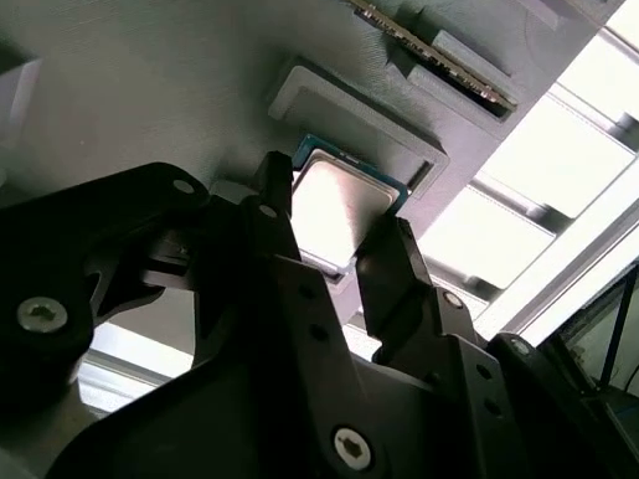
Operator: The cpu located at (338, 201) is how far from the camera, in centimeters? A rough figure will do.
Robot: 15 cm
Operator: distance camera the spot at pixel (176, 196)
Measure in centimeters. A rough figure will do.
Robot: 11 cm
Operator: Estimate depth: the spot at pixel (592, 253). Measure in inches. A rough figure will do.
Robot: 8 in
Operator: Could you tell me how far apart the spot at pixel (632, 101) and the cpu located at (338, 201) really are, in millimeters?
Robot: 108 mm
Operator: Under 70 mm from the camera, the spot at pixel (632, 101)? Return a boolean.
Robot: false
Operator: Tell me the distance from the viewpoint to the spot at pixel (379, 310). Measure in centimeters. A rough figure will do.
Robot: 14 cm
